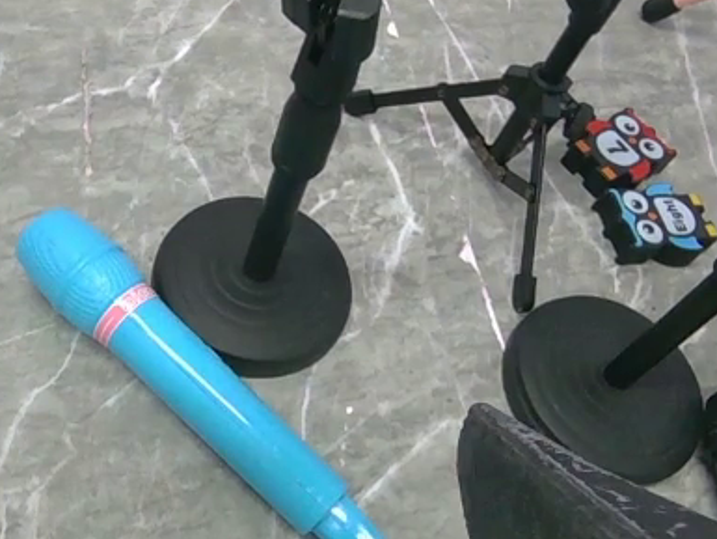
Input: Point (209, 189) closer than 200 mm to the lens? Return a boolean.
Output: false
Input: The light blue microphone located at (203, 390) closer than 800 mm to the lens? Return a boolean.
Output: true
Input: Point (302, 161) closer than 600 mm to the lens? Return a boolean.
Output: true
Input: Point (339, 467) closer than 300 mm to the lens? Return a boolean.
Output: false
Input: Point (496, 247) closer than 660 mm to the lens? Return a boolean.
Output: true
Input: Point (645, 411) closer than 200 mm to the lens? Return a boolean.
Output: false
